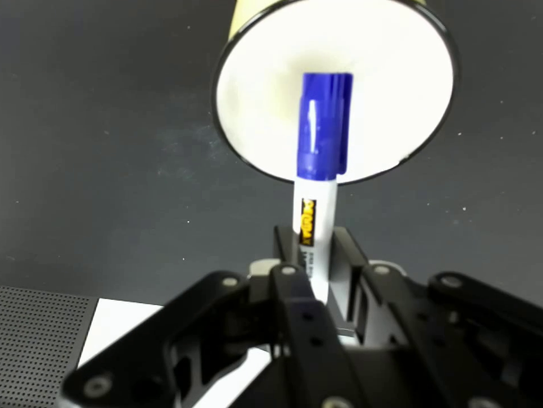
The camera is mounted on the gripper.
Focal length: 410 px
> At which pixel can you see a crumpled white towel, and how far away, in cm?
Not in frame
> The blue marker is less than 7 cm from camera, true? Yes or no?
No
